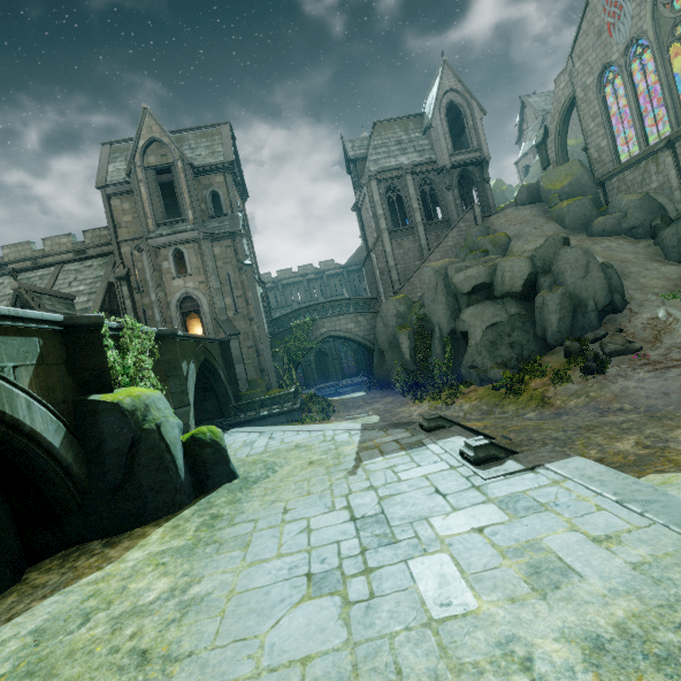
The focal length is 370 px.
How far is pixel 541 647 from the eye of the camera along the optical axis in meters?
3.25

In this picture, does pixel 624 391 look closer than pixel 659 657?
No

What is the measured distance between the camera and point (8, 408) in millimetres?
6454

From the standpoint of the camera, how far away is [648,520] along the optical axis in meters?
4.60

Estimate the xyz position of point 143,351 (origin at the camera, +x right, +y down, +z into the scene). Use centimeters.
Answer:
(-641, 35, 1194)

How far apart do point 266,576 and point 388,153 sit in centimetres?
3608

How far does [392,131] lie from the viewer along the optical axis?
35.5m

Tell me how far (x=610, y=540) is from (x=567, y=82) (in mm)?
35908

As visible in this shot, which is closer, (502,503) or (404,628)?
(404,628)

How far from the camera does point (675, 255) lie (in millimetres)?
19560

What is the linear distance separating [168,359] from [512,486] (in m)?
12.2

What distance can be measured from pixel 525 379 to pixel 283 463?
12.2m

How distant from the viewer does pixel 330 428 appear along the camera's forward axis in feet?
44.4

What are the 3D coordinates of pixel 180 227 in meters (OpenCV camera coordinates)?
(-11.07, -7.83, 25.26)

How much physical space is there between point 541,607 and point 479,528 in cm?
156

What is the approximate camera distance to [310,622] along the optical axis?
4.16m

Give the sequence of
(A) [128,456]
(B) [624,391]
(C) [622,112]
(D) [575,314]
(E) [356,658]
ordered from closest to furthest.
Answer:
(E) [356,658] < (A) [128,456] < (B) [624,391] < (D) [575,314] < (C) [622,112]

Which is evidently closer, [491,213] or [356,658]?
[356,658]

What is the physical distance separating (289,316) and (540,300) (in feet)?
59.0

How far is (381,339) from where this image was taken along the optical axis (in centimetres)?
2840

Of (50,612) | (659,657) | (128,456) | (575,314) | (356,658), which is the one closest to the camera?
(659,657)

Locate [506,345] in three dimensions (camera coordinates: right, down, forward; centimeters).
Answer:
(899, 26, 1996)

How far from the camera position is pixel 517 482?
249 inches
